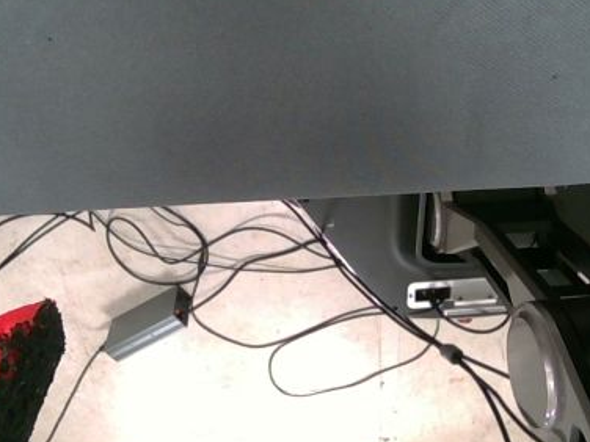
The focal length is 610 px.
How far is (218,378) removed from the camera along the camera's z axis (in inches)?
65.20

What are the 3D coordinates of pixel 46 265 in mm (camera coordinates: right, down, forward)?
(-566, 101, 1390)

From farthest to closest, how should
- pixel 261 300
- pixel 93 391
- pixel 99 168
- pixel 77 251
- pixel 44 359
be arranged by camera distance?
1. pixel 93 391
2. pixel 261 300
3. pixel 77 251
4. pixel 99 168
5. pixel 44 359

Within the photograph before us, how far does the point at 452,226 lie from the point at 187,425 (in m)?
1.224

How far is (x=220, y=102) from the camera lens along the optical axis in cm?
19.3

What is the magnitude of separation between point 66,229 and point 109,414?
666 mm

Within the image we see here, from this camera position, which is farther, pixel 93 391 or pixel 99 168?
pixel 93 391

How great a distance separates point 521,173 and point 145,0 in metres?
0.139

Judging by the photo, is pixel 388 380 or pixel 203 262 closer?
pixel 203 262

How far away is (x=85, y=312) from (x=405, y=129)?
141.9cm

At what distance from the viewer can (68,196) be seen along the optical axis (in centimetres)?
21.0

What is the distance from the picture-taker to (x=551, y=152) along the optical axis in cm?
21.1

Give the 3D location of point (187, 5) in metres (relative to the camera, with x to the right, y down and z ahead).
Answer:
(-0.031, -0.063, 0.174)

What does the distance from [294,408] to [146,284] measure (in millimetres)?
601

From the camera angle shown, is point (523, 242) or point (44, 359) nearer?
point (44, 359)

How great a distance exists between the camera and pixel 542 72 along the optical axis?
0.193 meters

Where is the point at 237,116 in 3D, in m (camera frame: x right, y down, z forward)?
(-0.019, -0.034, 0.196)

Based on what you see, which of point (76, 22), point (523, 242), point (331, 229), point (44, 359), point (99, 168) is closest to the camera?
point (44, 359)

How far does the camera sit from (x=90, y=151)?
7.88 inches

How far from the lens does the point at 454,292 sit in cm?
101.6

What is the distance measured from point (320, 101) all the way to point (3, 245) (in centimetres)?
131.2

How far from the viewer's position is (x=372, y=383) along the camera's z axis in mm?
1699

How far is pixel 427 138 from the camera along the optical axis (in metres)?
0.205
